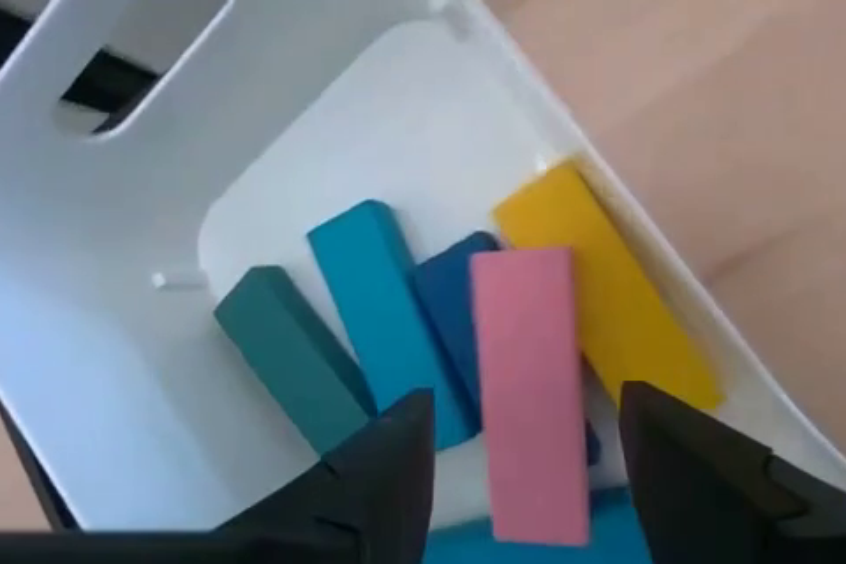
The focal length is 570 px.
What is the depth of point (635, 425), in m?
0.10
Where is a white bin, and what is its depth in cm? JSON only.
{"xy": [333, 103], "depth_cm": 18.6}
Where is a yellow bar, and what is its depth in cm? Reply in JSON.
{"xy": [640, 349], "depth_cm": 14.6}
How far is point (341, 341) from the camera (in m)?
0.19
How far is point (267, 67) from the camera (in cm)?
16.4
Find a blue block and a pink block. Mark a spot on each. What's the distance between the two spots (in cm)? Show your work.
Blue block: pixel (362, 254), depth ~ 16.9 cm
Pink block: pixel (529, 378), depth ~ 14.4 cm
Gap across the image ~ 5.8 cm
Depth gap = 16.9 - 14.4 = 2.5 cm
Distance = sqrt(gap across the image**2 + depth gap**2) = sqrt(5.8**2 + 2.5**2) = 6.3 cm
